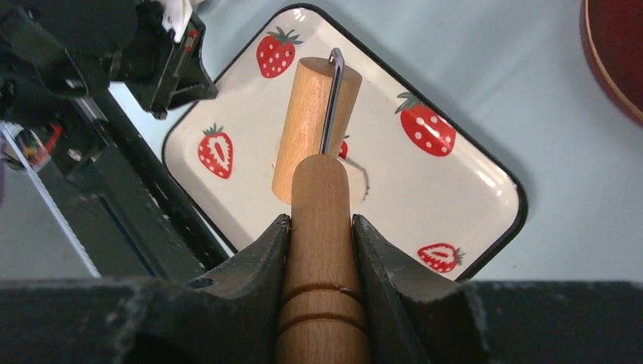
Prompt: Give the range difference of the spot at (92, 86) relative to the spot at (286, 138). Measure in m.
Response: 0.037 m

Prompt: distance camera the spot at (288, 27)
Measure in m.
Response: 0.390 m

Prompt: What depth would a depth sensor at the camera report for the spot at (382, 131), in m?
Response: 0.360 m

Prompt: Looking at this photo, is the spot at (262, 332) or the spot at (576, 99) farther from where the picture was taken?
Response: the spot at (576, 99)

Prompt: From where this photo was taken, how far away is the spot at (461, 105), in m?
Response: 0.346 m

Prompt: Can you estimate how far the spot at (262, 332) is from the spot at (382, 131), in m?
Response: 0.303 m

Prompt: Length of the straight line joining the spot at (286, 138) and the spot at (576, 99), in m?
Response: 0.304 m

